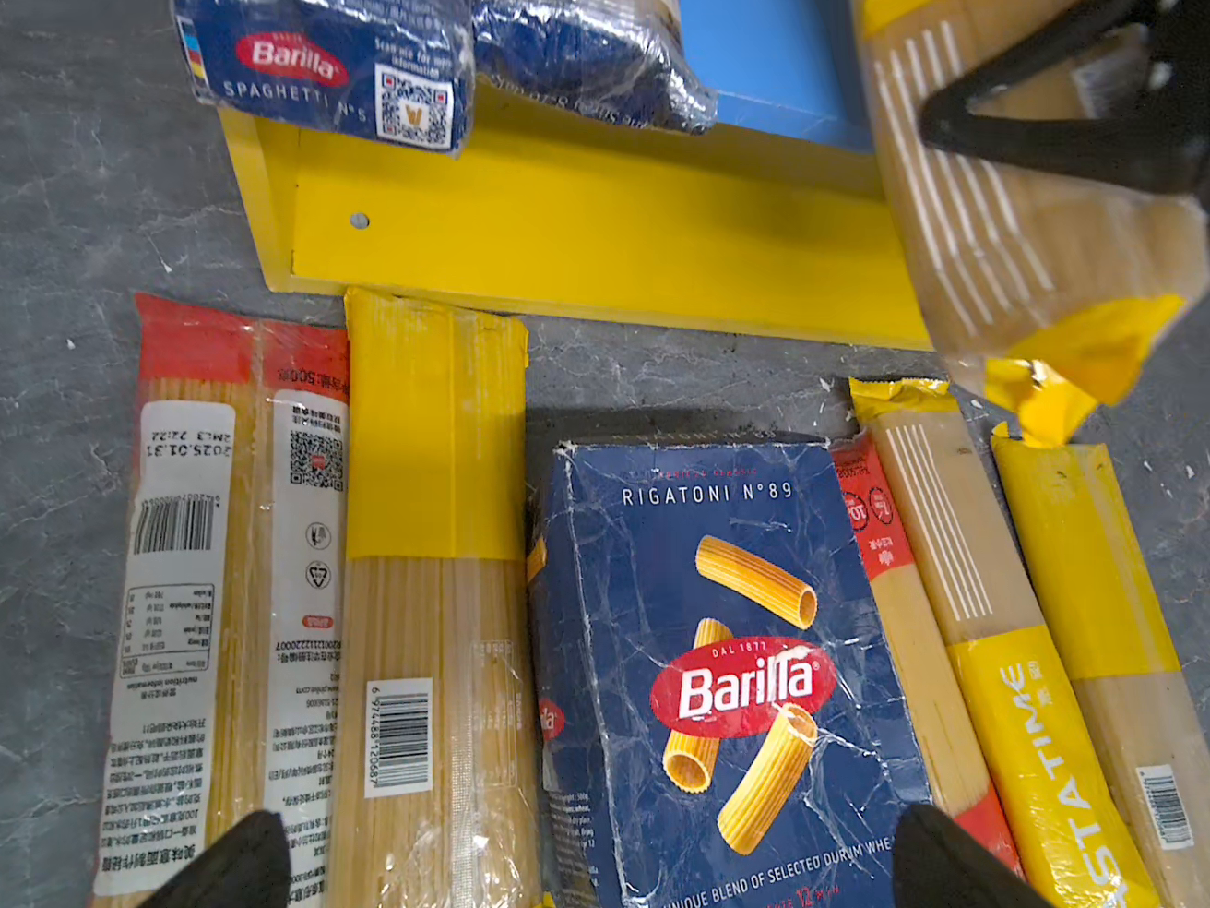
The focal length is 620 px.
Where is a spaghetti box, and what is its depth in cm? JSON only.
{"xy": [322, 65], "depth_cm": 15.5}
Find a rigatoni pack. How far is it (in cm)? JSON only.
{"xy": [725, 719], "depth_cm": 24.4}
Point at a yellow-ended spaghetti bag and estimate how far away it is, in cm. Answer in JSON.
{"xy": [1032, 239], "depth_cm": 19.9}
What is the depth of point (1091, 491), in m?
0.408
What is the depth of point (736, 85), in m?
0.239
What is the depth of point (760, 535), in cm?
27.6
